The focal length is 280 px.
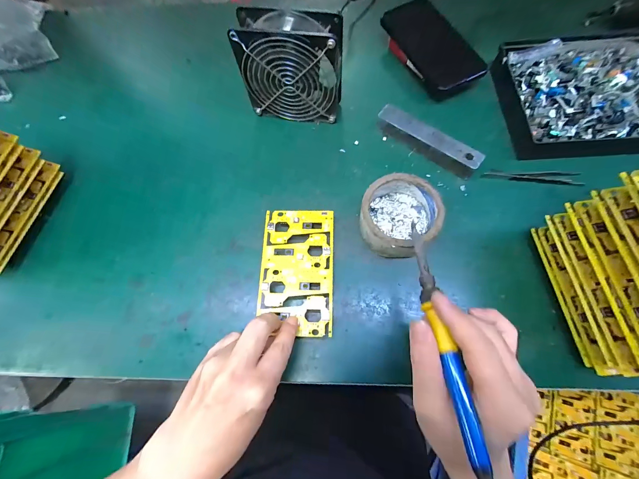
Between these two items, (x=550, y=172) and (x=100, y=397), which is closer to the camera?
(x=550, y=172)

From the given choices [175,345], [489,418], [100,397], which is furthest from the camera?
[100,397]

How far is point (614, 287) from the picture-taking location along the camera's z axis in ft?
0.741

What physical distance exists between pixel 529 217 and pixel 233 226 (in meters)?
0.351

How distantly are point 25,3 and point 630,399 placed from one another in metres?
1.287

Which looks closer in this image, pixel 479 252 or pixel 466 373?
pixel 466 373

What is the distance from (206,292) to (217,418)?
0.505 feet

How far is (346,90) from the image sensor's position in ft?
1.349

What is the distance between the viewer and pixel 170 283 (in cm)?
33.0

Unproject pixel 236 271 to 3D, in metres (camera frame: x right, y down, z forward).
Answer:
(-0.099, 0.038, 0.329)

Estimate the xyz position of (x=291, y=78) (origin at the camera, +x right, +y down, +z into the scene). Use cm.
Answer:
(-3.4, -19.3, 33.2)

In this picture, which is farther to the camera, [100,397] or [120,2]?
[120,2]

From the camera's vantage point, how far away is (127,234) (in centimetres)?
34.9

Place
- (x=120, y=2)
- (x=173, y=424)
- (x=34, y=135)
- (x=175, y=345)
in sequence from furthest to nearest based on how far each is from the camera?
(x=120, y=2), (x=34, y=135), (x=175, y=345), (x=173, y=424)

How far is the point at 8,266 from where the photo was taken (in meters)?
0.332

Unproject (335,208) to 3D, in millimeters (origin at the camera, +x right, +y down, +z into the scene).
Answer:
(20, -38, 344)

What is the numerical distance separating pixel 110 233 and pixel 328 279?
0.923 ft

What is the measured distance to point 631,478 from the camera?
0.482 m

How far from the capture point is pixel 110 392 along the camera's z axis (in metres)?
0.950

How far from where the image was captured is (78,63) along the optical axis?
0.441 metres

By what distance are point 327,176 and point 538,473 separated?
0.651 meters

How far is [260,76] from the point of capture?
13.19 inches

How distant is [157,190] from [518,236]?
1.470 ft
